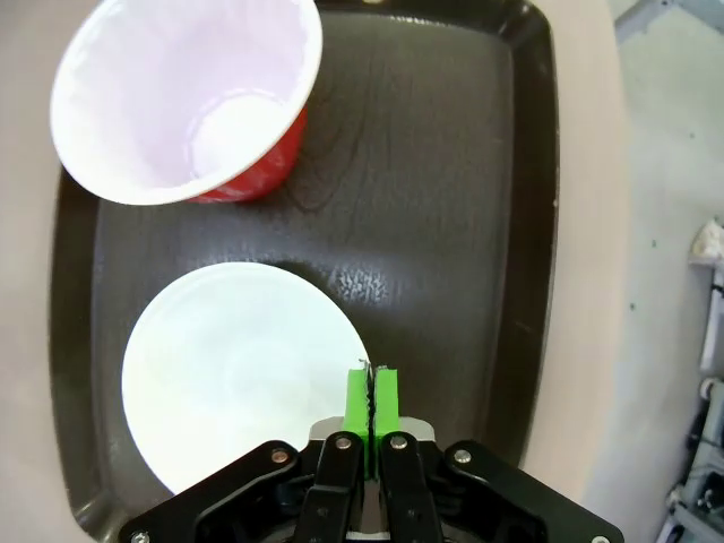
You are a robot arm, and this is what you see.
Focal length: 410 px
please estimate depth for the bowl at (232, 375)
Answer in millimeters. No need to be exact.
202mm
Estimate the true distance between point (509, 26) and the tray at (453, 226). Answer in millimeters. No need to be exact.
139mm
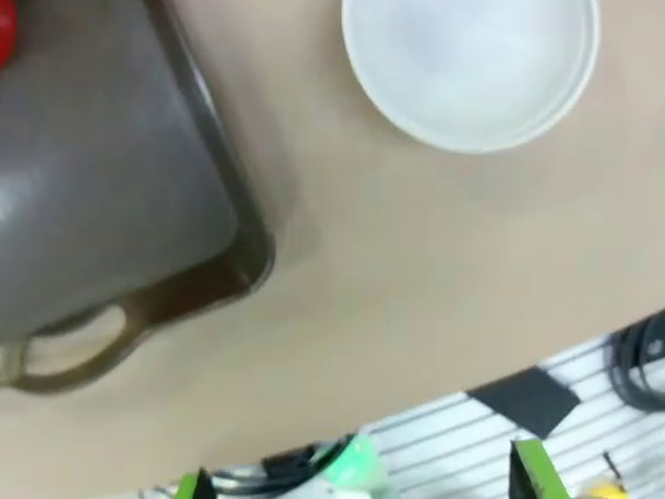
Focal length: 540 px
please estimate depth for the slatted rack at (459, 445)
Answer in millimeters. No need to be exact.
560mm
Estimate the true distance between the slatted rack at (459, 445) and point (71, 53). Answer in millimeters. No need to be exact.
524mm
